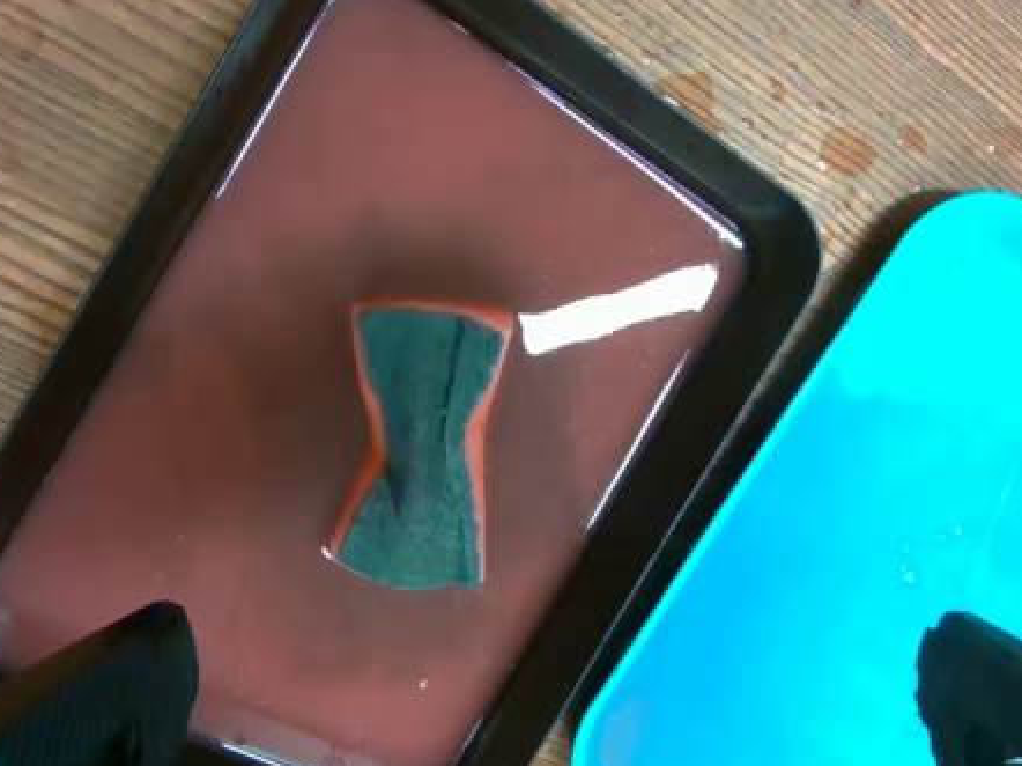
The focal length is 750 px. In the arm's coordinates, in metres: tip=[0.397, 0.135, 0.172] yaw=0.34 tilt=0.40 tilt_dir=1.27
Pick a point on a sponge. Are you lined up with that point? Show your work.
Sponge: pixel (424, 445)
Going straight down, the gripper lands at: (439, 421)
Offset right in the picture ≈ -0.005 m
Offset up in the picture ≈ -0.008 m
Picture right, in the arm's axes = (cos(yaw), sin(yaw)) = (cos(0.34), sin(0.34)) = (0.943, 0.333)
Picture up, in the arm's axes = (-sin(yaw), cos(yaw)) = (-0.333, 0.943)
Move = offset right × picture right + offset up × picture up = -0.005 × (0.943, 0.333) + (-0.008) × (-0.333, 0.943) = (-0.002, -0.009) m
New position = tip + move = (0.397, 0.135) + (-0.002, -0.009) = (0.395, 0.126) m
Length of the move = √((-0.002)² + (-0.009)²) = 0.009 m
Lined up (within 0.02 m)? 0.009 < 0.02, so yes
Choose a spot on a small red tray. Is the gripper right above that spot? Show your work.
Small red tray: pixel (98, 517)
Going straight down, the gripper lands at: (439, 421)
Offset right in the picture ≈ -0.109 m
Offset up in the picture ≈ -0.033 m
Picture right, in the arm's axes = (cos(yaw), sin(yaw)) = (cos(0.34), sin(0.34)) = (0.943, 0.333)
Picture up, in the arm's axes = (-sin(yaw), cos(yaw)) = (-0.333, 0.943)
Move = offset right × picture right + offset up × picture up = -0.109 × (0.943, 0.333) + (-0.033) × (-0.333, 0.943) = (-0.092, -0.067) m
New position = tip + move = (0.397, 0.135) + (-0.092, -0.067) = (0.305, 0.068) m
Length of the move = √((-0.092)² + (-0.067)²) = 0.114 m
Lined up (within 0.02 m)? 0.114 ≥ 0.02, so no
